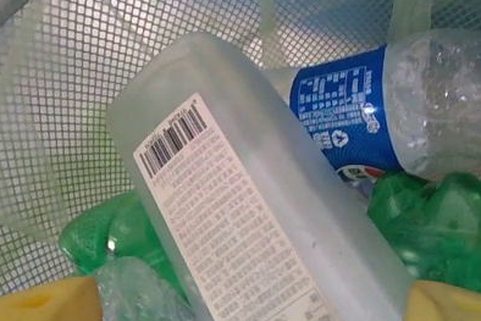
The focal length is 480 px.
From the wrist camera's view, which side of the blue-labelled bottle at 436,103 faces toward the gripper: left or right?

left

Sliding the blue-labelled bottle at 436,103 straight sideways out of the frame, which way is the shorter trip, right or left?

right

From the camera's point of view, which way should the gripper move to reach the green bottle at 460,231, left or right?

right

